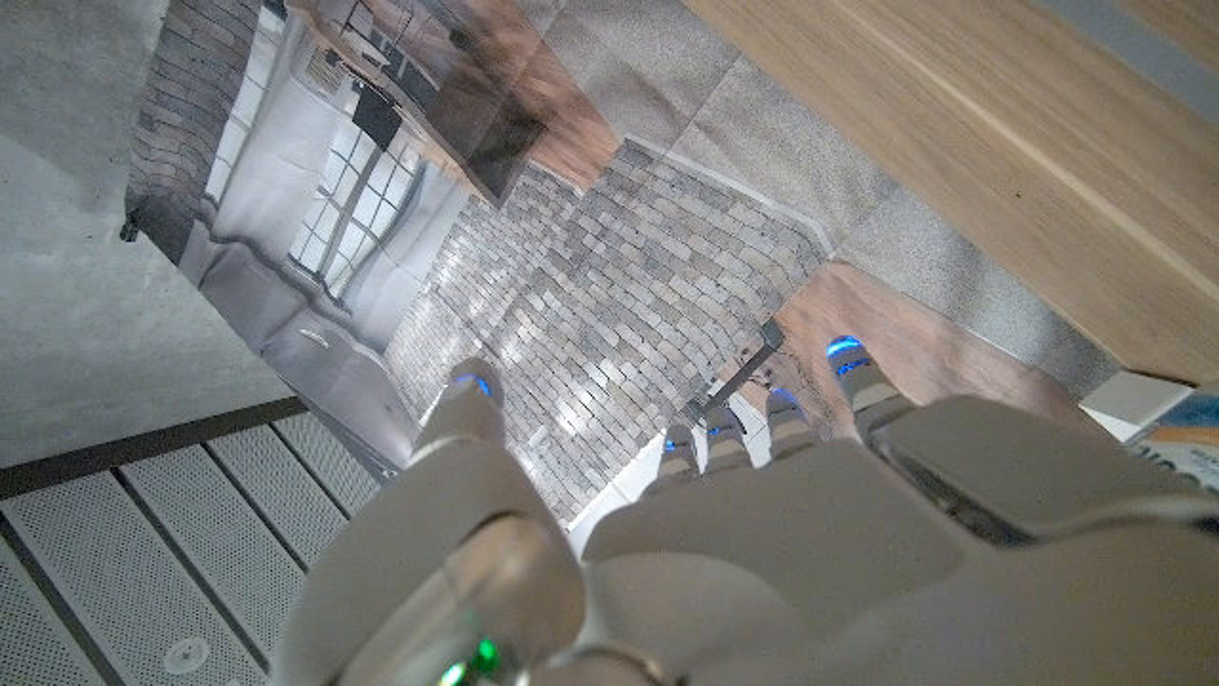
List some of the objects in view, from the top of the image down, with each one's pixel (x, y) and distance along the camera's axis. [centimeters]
- white perforated metal panel: [351, 484]; 154.6 cm
- white perforated metal panel: [282, 490]; 138.6 cm
- white perforated metal panel: [250, 572]; 117.6 cm

